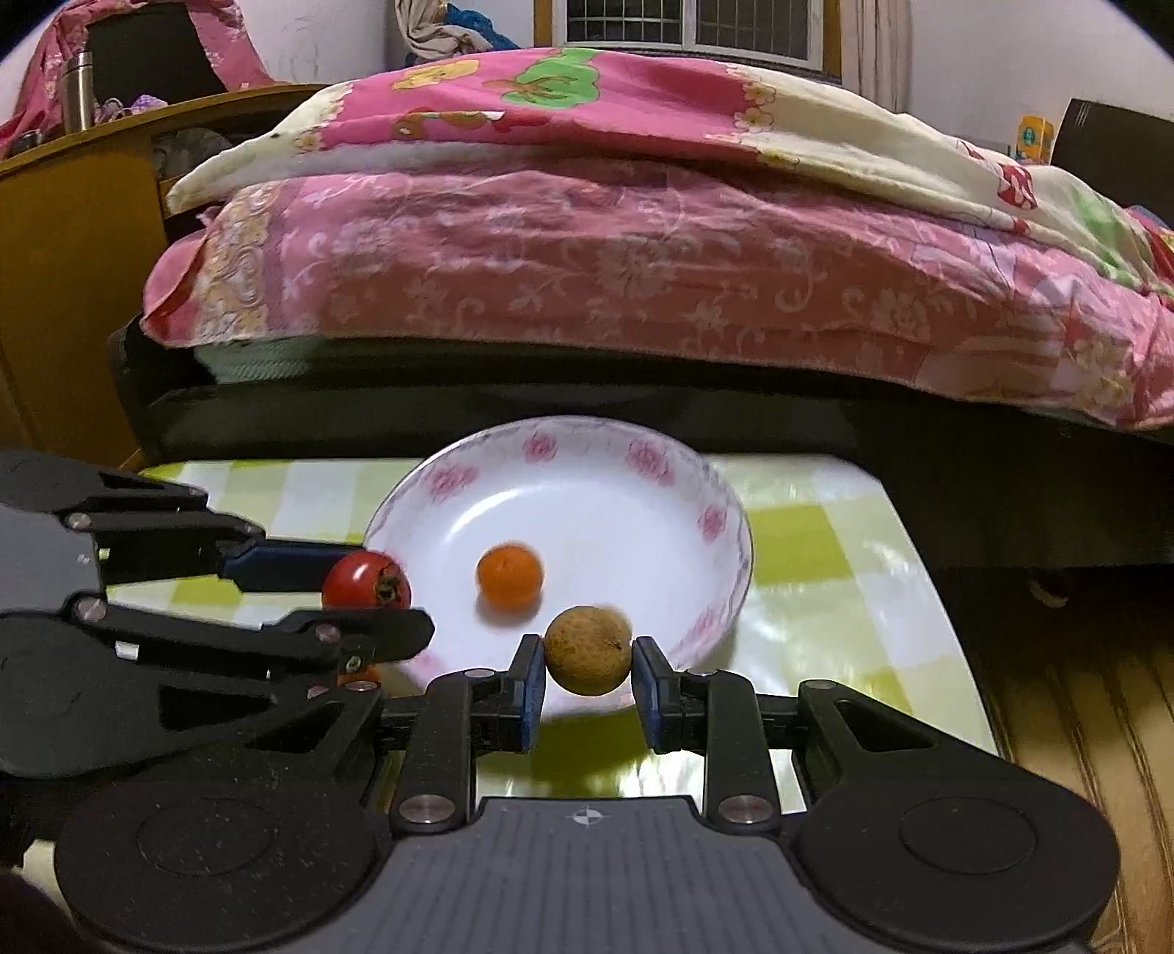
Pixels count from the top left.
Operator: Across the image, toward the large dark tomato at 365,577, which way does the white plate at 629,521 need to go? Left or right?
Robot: left
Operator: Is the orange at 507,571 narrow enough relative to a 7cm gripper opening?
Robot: yes
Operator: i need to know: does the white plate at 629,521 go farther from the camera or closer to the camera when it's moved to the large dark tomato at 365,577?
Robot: closer
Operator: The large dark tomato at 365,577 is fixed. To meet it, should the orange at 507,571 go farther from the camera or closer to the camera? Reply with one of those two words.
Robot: closer
